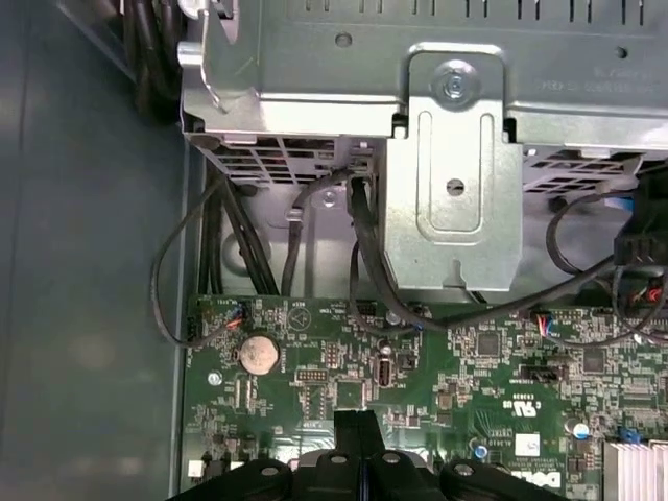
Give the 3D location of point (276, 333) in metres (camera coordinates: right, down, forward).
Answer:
(-0.030, 0.042, 0.222)

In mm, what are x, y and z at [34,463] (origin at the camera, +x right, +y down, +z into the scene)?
(-83, 58, 114)

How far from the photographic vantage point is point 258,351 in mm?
216

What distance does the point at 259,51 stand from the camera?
0.142m

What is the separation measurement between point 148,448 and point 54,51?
0.161m

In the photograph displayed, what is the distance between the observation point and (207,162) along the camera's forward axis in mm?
226

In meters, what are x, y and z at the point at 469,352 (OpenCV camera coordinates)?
(0.074, 0.052, 0.222)

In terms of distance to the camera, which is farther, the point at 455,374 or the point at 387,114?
the point at 455,374

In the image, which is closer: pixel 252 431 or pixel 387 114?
pixel 387 114

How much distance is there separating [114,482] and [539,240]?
23.9 cm

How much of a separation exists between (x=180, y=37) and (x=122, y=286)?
0.092m

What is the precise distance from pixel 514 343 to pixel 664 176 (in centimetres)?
10.4

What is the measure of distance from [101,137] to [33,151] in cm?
3.3

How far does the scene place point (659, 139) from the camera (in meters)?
0.148

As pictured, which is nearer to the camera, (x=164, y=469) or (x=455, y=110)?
(x=455, y=110)

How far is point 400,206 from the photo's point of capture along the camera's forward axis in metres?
0.143

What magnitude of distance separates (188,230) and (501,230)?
0.519 ft

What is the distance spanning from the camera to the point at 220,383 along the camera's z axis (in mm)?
220

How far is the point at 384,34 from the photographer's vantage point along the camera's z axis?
14.6 centimetres

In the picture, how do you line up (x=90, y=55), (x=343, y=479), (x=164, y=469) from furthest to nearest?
1. (x=164, y=469)
2. (x=90, y=55)
3. (x=343, y=479)

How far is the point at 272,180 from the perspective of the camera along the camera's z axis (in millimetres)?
223

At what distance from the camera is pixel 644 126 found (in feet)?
0.485

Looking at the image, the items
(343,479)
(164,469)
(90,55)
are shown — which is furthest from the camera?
(164,469)
